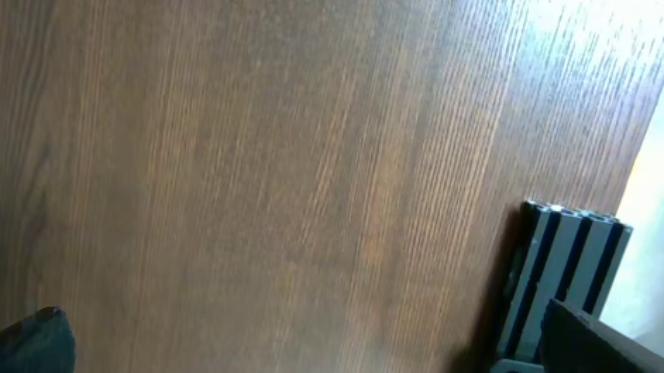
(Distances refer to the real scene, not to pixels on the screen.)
### How much is the distance from the spot at pixel 368,363 to the spot at pixel 396,272? No need to be exact.
3 inches

### Depth to the spot at pixel 241,107, please. No need to be exact.
11 inches

### Distance between the spot at pixel 241,107 and the spot at pixel 653,110 please
No need to be exact.
10 inches

### Need depth of the spot at pixel 368,363 from the camera. No need to be exact.
14 inches

